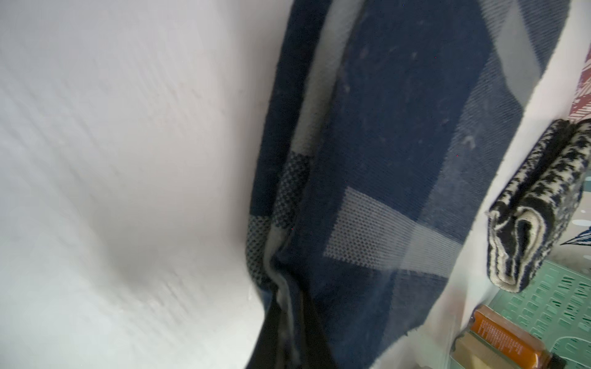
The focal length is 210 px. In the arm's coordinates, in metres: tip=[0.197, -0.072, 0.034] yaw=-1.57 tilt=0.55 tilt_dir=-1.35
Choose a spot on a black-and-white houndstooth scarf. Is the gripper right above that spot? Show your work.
Black-and-white houndstooth scarf: at (532, 210)
Where the gripper would land: (270, 263)
Offset right in the image ≈ 0.328 m
Offset up in the image ≈ -0.040 m, after correcting for the viewing angle (in raw pixels, the point is above the landing spot)
Image right, in the arm's axes = (cos(yaw), sin(yaw)) = (cos(-1.57), sin(-1.57)) = (0.001, -1.000)
Image up, in the arm's axes = (-sin(yaw), cos(yaw)) = (1.000, 0.001)
Move = offset right * image right + offset up * image up = 0.328 * (0.001, -1.000) + (-0.040) * (1.000, 0.001) = (-0.040, -0.328) m
Target = tip + move = (0.197, -0.072) + (-0.040, -0.328) = (0.157, -0.400) m
Length of the move = sqrt((-0.040)^2 + (-0.328)^2) = 0.330 m
Lined up (within 0.02 m)? 0.330 >= 0.02, so no
